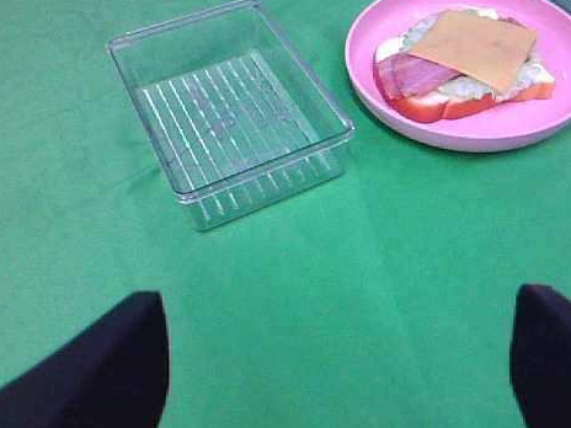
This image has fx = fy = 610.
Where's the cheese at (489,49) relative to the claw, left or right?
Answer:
The cheese at (489,49)? right.
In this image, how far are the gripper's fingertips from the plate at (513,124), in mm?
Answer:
About 406 mm from the plate at (513,124).
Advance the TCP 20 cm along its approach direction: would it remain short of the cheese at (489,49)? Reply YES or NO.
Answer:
YES.
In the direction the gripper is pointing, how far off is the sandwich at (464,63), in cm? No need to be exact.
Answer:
Looks like 40 cm.
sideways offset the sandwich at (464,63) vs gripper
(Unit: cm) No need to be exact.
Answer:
Probably 11 cm to the right.
